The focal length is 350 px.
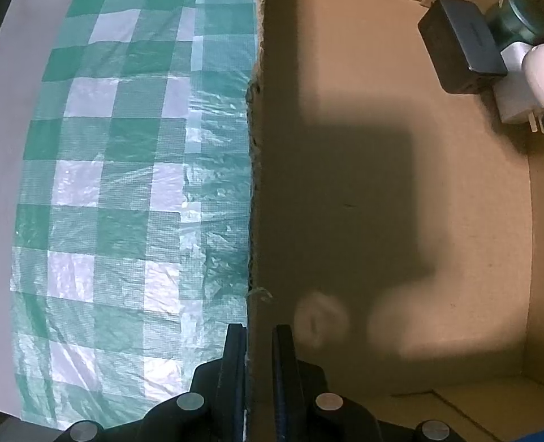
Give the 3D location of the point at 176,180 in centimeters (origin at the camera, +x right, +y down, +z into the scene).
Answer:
(-5.8, -2.5, 20.4)

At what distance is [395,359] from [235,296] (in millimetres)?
112

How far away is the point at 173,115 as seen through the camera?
208 mm

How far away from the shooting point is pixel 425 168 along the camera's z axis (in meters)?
0.22

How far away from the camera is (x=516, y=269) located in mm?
217

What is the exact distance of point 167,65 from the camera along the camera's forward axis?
8.28 inches

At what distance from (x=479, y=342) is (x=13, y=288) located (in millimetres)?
335

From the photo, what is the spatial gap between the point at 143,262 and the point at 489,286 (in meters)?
0.24

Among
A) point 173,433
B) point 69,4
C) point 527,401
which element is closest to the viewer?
point 173,433

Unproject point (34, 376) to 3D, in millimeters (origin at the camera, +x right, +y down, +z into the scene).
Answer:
(-166, 107, 183)

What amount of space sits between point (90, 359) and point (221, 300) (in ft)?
0.32

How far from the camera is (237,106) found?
0.21m

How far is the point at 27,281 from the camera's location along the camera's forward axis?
189mm

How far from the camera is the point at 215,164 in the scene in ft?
0.68

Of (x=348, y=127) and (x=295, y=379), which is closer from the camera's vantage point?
(x=295, y=379)

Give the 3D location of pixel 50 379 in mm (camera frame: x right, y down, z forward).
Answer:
(-152, 107, 184)

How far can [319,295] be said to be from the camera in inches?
7.98

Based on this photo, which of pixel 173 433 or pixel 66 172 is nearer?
pixel 173 433

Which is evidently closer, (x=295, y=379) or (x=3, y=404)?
(x=295, y=379)

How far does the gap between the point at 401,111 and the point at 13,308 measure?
0.991 ft

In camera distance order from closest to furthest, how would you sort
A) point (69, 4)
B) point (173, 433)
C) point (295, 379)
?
point (173, 433)
point (295, 379)
point (69, 4)

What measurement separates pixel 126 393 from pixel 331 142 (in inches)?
8.15

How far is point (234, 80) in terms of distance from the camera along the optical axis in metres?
0.21
